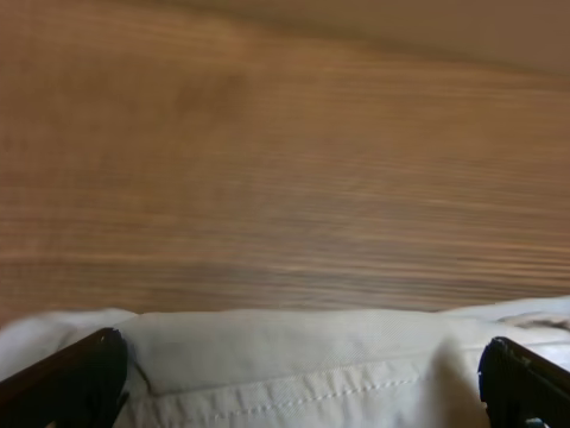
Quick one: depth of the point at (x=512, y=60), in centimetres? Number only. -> 26.0
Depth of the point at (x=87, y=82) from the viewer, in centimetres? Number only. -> 20.6
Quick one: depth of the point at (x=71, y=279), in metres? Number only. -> 0.159
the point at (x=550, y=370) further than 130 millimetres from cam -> No
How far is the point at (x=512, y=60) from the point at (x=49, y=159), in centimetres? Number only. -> 29.1
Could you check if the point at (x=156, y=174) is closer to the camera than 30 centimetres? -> Yes
